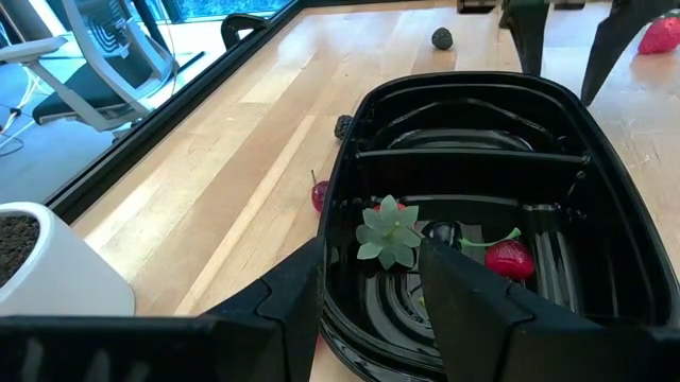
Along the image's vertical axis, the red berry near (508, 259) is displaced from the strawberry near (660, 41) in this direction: down.
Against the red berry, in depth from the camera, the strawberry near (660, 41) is farther.
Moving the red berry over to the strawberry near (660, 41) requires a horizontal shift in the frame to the right.
